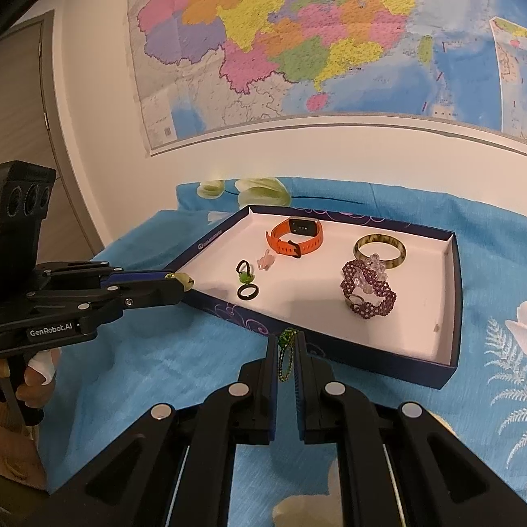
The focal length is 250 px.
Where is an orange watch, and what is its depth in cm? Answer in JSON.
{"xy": [294, 226], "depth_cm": 32.7}
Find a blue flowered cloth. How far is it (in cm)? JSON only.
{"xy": [148, 352], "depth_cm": 21.1}
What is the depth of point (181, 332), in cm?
22.8
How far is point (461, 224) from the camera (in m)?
0.280
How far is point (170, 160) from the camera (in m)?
0.541
